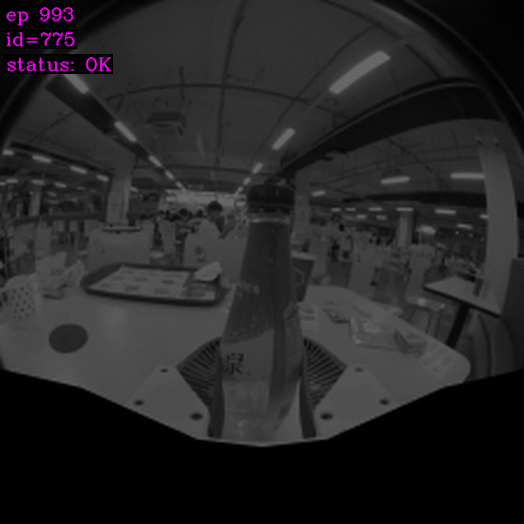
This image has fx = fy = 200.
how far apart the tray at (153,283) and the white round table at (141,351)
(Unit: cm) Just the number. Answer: 29.1
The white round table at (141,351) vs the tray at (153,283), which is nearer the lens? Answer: white round table
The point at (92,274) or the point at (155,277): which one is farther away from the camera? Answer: point at (155,277)
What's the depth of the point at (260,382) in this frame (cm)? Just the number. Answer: 9.4
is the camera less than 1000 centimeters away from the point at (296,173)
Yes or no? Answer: Yes.
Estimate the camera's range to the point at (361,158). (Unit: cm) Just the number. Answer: 478.8
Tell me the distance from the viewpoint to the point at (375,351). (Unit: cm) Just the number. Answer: 29.2
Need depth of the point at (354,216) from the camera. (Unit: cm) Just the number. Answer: 720.9
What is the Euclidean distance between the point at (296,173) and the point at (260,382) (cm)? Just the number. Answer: 735.5
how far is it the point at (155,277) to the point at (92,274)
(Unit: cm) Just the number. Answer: 20.6
